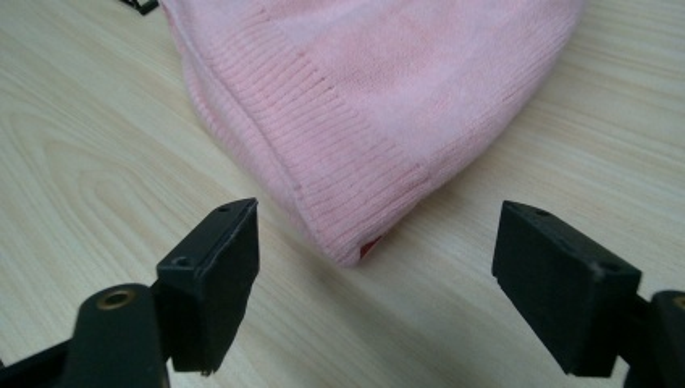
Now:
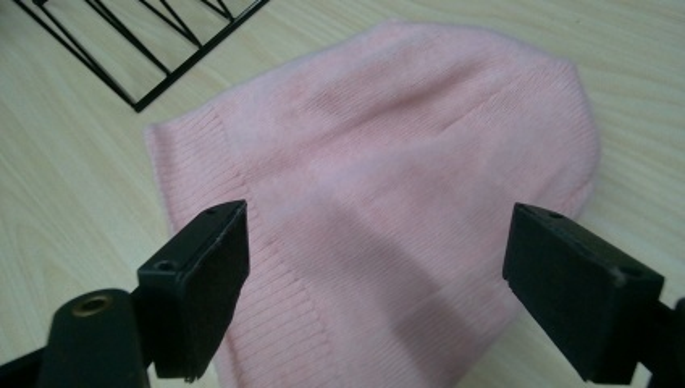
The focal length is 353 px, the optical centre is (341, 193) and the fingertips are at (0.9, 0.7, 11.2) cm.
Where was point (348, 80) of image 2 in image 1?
out of view
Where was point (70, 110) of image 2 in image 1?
[68, 21]
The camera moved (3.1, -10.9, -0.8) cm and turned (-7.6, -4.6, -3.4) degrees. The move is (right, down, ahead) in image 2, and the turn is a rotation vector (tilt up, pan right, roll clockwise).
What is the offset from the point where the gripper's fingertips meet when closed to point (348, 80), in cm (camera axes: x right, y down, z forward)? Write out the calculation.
Same point in image 1: out of view, so can't triangulate
Depth ≈ 19.6 cm
Right of the camera = (x − centre x) × depth / focal length = (348 − 341) × 19.6 / 353 = 0.4 cm
Down from the camera = (y − centre y) × depth / focal length = (80 − 193) × 19.6 / 353 = -6.3 cm
From the fingertips = (right, down, depth) − fingertips = (0.4, -6.3, 19.6) − (0.9, 0.7, 11.2) = (-0.5, -7.0, 8.4) cm
Between the fingers? no
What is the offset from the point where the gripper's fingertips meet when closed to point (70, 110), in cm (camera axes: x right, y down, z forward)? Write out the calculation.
Same point in image 1: (68, 21)
Lens distortion: small
With the camera's turn undone = (68, 21) rotated by (7.6, 4.6, 3.4) degrees = (104, -45)
Disparity in y = -45 − 110 = -155 px
Pixels from centre = -45 − 193 = -238 px
Depth = (focal length × move down − pixels from centre × move ahead) / disparity = (353 × (-10.9) − (-238) × (-0.8)) / (-155) = (-3847.7 − 190.4) / (-155) = -4038.1 / (-155) = 26.1 cm
Right of the camera ≈ -20.3 cm
Down from the camera ≈ -6.2 cm
From the fingertips = (right, down, depth) − fingertips = (-20.3, -6.2, 26.1) − (0.9, 0.7, 11.2) = (-21.2, -6.9, 14.9) cm
Between the fingers? no
